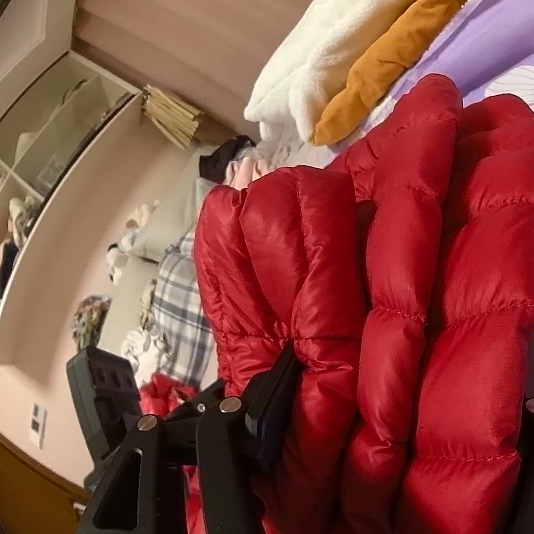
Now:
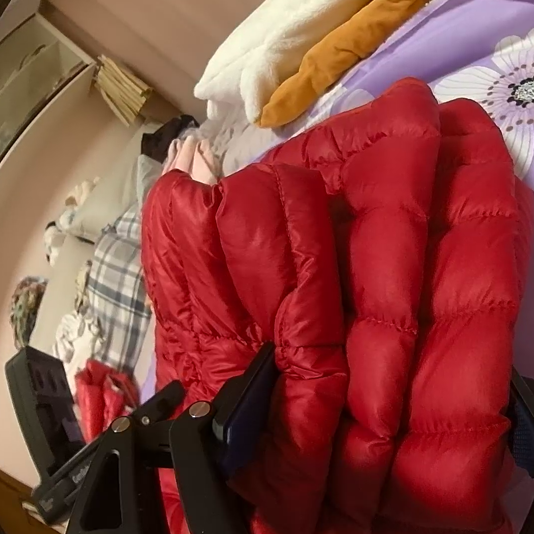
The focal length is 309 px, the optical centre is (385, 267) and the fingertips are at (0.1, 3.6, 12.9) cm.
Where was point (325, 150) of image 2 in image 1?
[363, 158]
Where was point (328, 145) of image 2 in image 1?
[366, 153]
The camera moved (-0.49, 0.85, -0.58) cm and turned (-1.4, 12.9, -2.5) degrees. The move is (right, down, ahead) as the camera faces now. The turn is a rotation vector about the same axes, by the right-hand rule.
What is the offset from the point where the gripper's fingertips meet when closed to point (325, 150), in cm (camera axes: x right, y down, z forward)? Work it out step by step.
Same point in image 1: (363, 158)
Lens distortion: too large to triangulate
Estimated depth ≈ 13.5 cm
Right of the camera ≈ -2.8 cm
Down from the camera ≈ -5.5 cm
Offset = (right, down, depth) − fingertips = (-2.8, -5.5, 13.5) − (0.1, 3.6, 12.9) = (-2.9, -9.1, 0.6) cm
Between the fingers? no
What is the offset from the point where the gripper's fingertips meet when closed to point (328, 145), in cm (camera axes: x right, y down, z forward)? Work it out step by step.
Same point in image 1: (366, 153)
Lens distortion: too large to triangulate
Estimated depth ≈ 13.4 cm
Right of the camera ≈ -2.7 cm
Down from the camera ≈ -5.7 cm
Offset = (right, down, depth) − fingertips = (-2.7, -5.7, 13.4) − (0.1, 3.6, 12.9) = (-2.8, -9.3, 0.5) cm
Between the fingers? no
